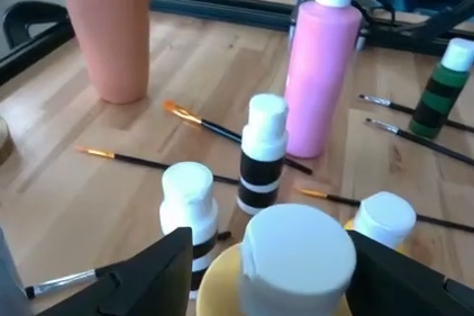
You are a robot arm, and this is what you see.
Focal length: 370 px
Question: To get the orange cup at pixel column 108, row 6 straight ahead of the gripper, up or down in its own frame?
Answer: To aim directly at the orange cup at pixel column 108, row 6, the end effector must shift, in its own frame, up.

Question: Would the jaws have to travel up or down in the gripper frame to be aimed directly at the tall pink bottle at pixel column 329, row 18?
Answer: To aim directly at the tall pink bottle at pixel column 329, row 18, the end effector must shift, in its own frame, up.

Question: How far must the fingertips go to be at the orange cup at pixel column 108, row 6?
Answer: About 314mm from the orange cup at pixel column 108, row 6.

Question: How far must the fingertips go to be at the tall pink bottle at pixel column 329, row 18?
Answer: About 226mm from the tall pink bottle at pixel column 329, row 18.

